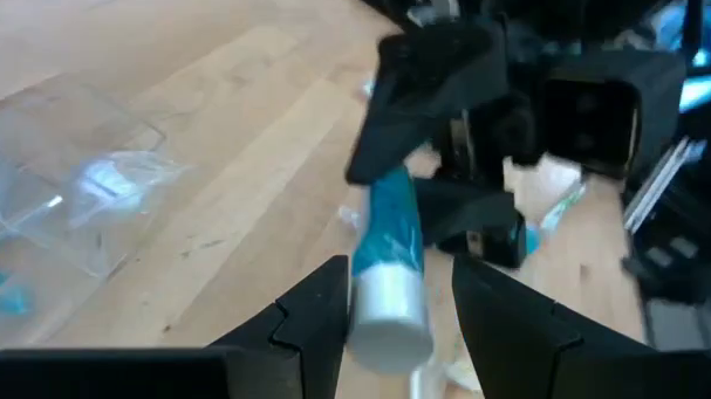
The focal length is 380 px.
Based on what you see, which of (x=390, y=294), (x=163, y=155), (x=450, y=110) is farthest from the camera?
(x=163, y=155)

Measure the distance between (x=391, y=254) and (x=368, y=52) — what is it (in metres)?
0.449

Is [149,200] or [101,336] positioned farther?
[149,200]

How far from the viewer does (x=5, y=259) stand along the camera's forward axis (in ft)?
0.702

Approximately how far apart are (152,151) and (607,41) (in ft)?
1.003

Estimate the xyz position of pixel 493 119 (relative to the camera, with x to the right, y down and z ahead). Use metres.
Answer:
(0.067, -0.039, 0.183)

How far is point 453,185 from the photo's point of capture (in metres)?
0.199

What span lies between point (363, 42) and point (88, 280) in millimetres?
423

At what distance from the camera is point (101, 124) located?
28.3 centimetres

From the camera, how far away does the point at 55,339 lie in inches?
8.01

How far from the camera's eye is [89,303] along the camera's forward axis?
0.219m

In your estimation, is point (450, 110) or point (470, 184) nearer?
point (450, 110)

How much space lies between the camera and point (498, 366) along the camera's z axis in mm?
77

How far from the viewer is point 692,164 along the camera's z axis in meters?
0.567

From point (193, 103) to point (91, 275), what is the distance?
16.6 cm

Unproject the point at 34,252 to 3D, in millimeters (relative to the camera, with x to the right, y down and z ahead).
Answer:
(-186, 31, 221)

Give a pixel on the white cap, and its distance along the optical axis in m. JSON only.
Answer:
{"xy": [388, 305], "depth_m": 0.095}

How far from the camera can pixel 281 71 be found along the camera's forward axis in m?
0.405
